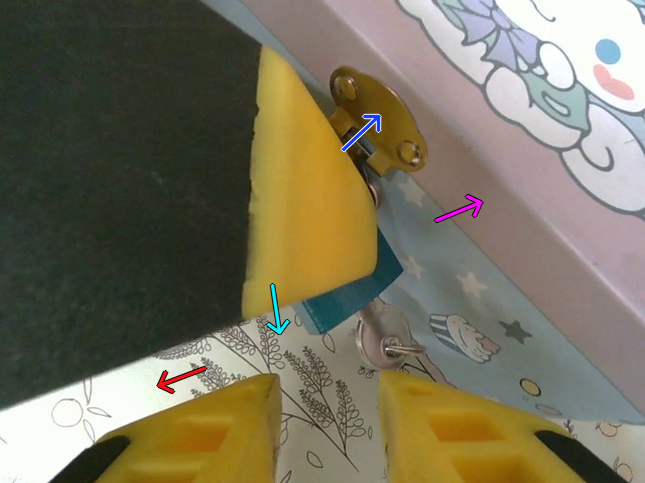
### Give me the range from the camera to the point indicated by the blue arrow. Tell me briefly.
6.5 cm from the camera.

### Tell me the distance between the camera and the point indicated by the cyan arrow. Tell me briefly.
Somewhere near 13.3 cm.

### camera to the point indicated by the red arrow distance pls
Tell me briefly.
12.1 cm.

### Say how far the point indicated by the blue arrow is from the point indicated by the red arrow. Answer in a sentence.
My estimate is 10.5 cm.

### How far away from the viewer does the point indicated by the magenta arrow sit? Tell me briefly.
Somewhere near 6.3 cm.

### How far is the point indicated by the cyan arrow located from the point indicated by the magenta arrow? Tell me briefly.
Roughly 8.9 cm.

